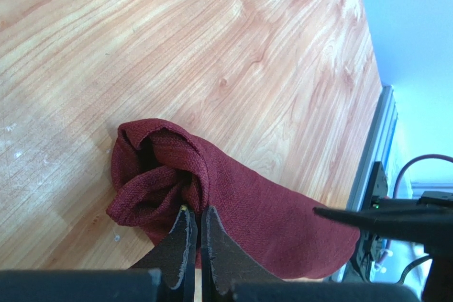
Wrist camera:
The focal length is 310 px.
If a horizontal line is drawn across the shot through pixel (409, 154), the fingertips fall below it.
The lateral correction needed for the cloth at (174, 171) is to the left.
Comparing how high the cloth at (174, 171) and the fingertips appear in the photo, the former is higher.
